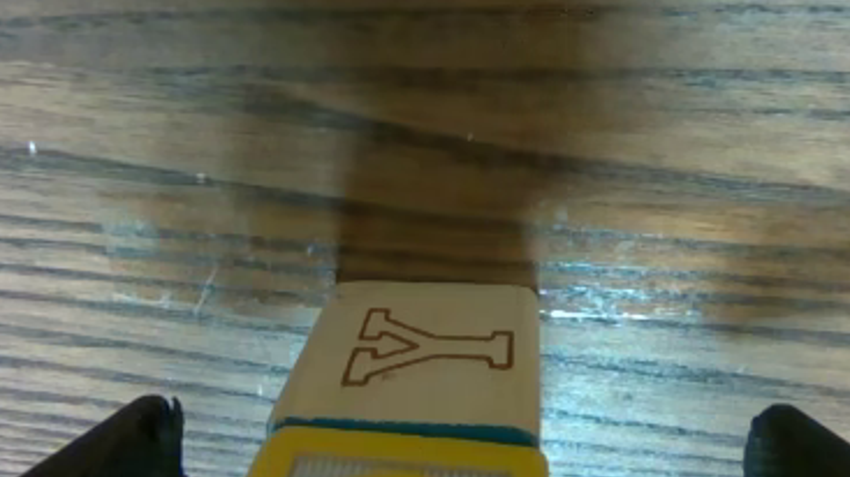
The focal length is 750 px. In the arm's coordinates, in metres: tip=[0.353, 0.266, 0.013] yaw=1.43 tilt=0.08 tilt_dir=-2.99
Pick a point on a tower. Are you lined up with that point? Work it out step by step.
Tower: at (411, 448)
Where the gripper would land: (489, 355)
Offset right in the picture: about -0.007 m
Offset up in the picture: about 0.011 m, after correcting for the viewing angle (in raw pixels, the point is below the landing spot)
Picture right, in the arm's axes = (cos(yaw), sin(yaw)) = (cos(1.43), sin(1.43)) = (0.140, 0.990)
Picture up, in the arm's axes = (-sin(yaw), cos(yaw)) = (-0.990, 0.140)
Move = offset right * picture right + offset up * picture up = -0.007 * (0.140, 0.990) + 0.011 * (-0.990, 0.140) = (-0.012, -0.005) m
Target = tip + move = (0.353, 0.266) + (-0.012, -0.005) = (0.341, 0.261) m
Distance to move = sqrt((-0.012)^2 + (-0.005)^2) = 0.013 m
Lined up (within 0.02 m)? 0.013 < 0.02, so yes
